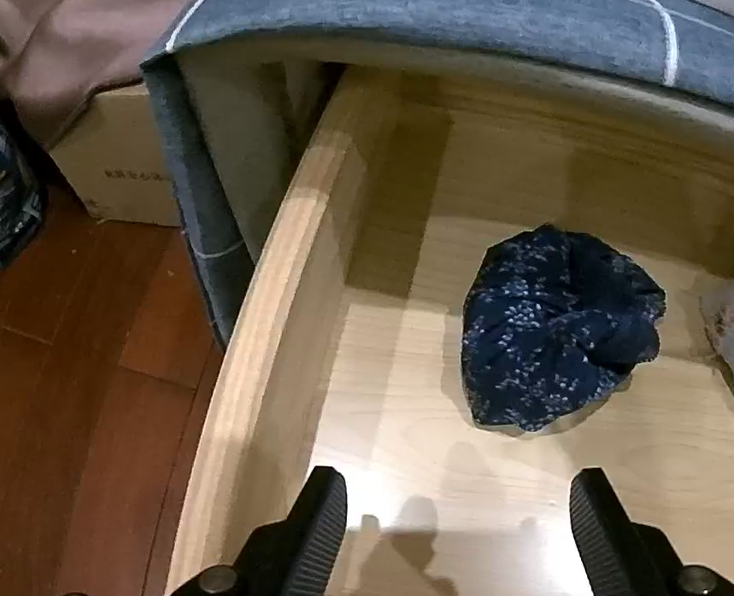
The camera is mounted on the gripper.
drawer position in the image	295,295
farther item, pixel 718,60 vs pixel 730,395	Pixel 730,395.
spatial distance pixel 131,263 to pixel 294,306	56.5 cm.
